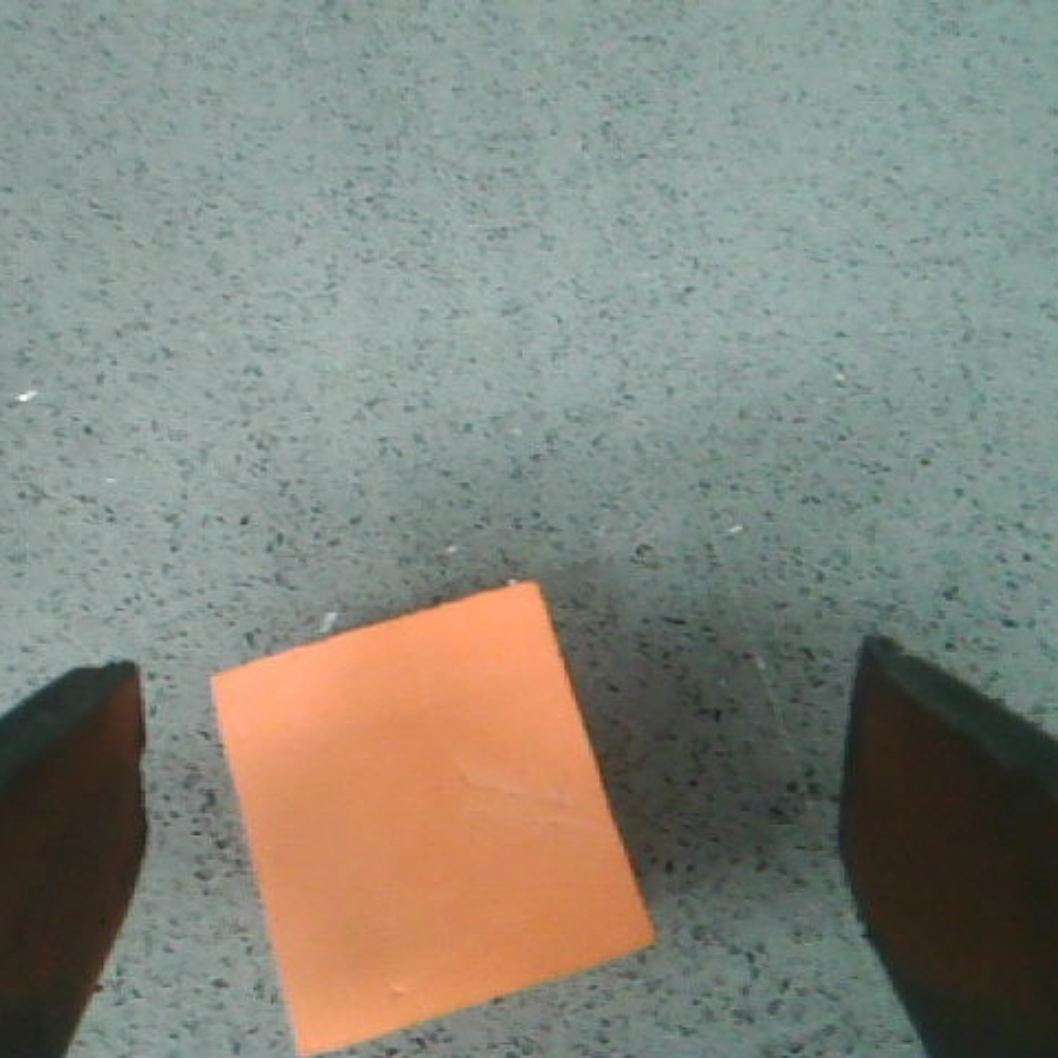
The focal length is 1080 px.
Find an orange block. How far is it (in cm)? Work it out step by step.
Pixel: (439, 860)
Edge pixels: (362, 630), (479, 1002)
Apparent span = √((479 − 362)² + (1002 − 630)²) = 390 px
True span ≈ 6.1 cm
Distance = focal length × true span ÷ apparent span = 1080 × 6.1 ÷ 390 = 16.9 cm
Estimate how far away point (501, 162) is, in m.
0.30
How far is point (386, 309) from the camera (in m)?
0.28
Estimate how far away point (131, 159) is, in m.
0.30
